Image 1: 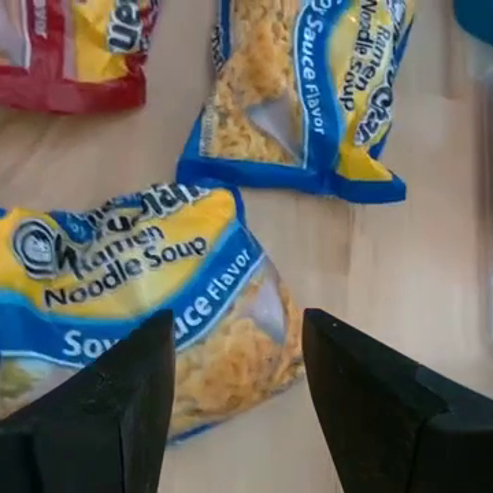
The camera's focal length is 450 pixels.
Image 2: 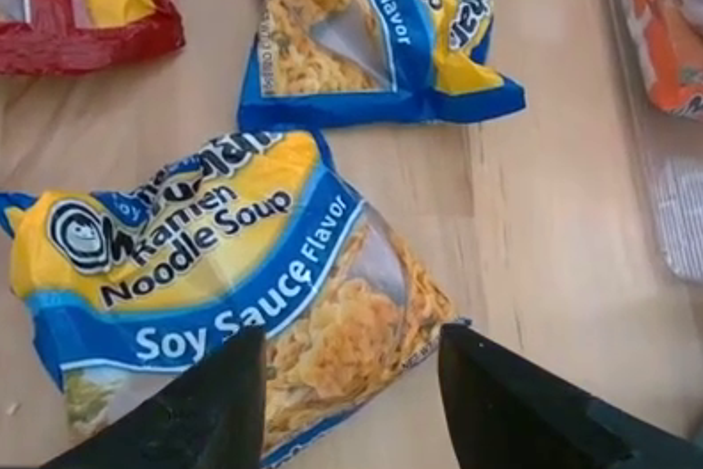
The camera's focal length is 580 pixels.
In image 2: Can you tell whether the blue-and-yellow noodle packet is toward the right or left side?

left

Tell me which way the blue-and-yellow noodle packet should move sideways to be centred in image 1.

right

